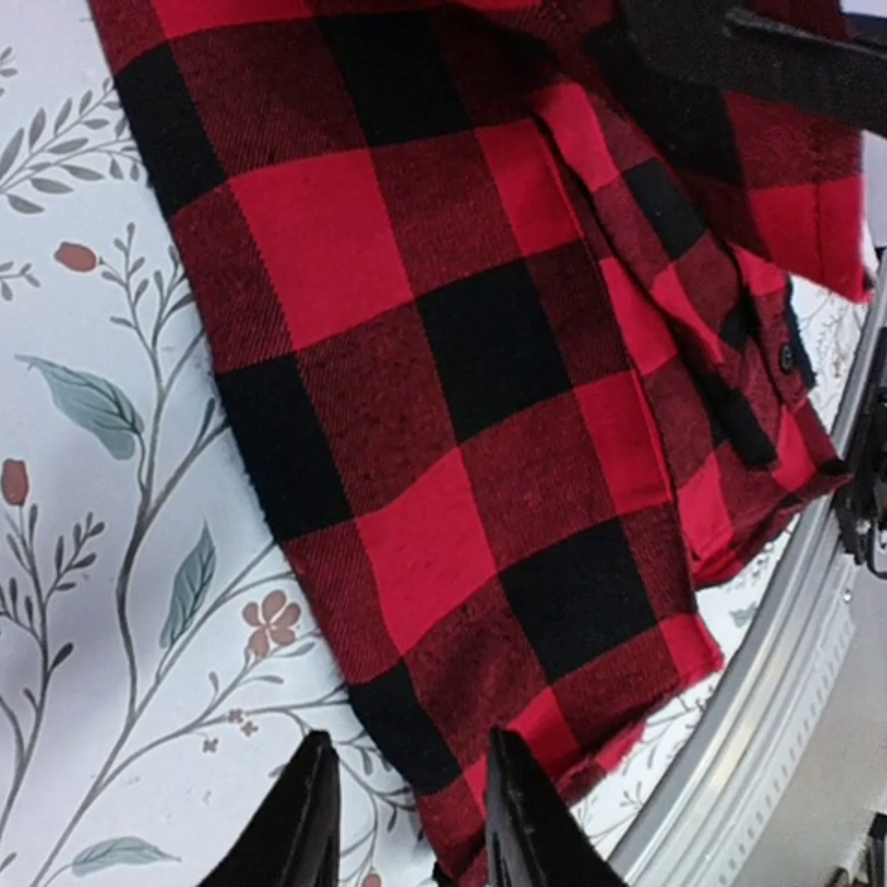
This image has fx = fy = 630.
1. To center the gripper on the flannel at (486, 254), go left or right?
right
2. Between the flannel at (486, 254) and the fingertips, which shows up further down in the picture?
the fingertips
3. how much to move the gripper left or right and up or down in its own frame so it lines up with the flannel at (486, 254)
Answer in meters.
right 0.020, then up 0.061
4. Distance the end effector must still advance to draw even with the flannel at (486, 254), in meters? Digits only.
0.105
